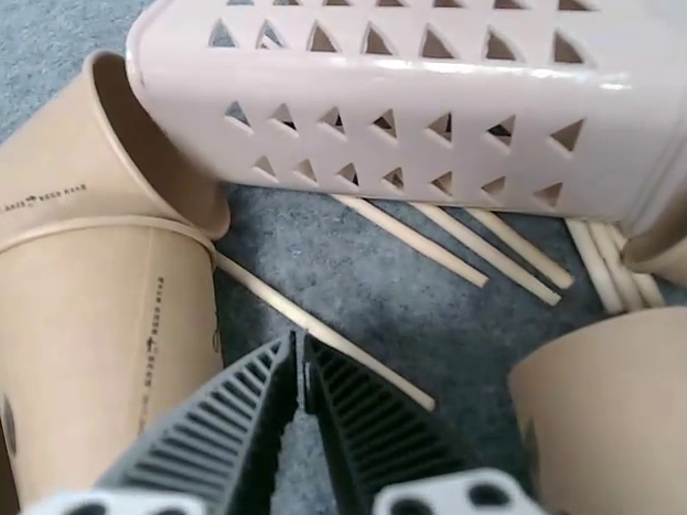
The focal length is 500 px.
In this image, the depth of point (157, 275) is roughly 14.3 centimeters.
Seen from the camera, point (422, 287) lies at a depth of 18.3 centimeters.
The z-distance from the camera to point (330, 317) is 18.4 centimeters.
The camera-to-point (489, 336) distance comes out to 17.1 centimeters.
